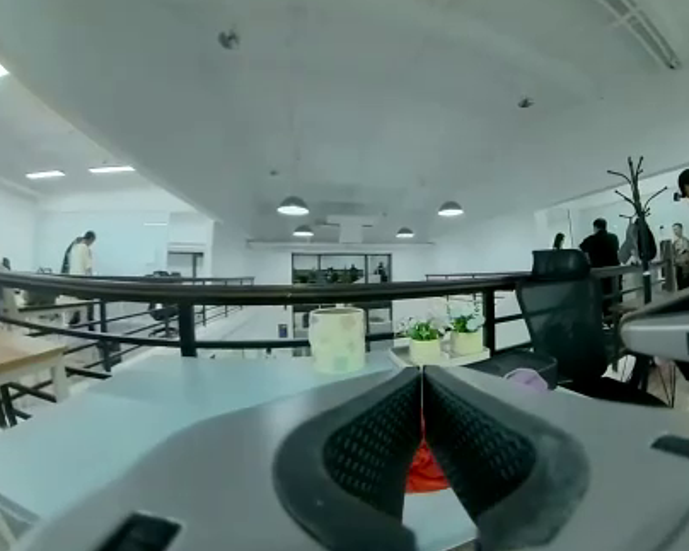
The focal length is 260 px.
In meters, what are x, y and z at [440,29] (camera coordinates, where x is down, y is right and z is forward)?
(-2.487, 0.823, 1.781)

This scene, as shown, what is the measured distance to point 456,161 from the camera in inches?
168.78

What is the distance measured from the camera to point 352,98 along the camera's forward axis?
3004mm

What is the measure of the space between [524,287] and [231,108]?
158.90 inches

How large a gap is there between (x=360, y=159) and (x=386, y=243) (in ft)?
9.072

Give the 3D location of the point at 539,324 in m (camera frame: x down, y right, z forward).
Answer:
(0.270, 0.907, 1.000)

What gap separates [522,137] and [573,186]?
49.04 inches

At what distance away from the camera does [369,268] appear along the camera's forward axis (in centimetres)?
661.1

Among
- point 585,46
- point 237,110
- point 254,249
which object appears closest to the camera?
point 585,46

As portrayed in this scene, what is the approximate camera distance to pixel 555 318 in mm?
987

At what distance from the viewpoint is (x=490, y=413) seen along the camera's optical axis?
66 mm

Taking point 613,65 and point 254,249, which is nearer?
point 613,65

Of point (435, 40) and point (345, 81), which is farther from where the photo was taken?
point (345, 81)

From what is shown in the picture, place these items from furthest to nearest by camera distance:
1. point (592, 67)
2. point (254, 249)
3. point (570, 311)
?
point (254, 249), point (592, 67), point (570, 311)

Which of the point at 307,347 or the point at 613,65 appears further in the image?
the point at 613,65

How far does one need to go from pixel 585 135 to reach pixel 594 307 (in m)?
3.358

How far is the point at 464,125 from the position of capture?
325.8cm

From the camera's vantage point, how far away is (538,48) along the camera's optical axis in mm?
1612

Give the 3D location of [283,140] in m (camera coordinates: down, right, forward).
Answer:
(-2.156, -1.076, 3.963)

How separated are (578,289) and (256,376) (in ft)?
4.819

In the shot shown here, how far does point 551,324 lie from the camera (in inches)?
38.71

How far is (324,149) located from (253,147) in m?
1.222

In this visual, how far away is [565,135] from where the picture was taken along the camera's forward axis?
2.604 metres
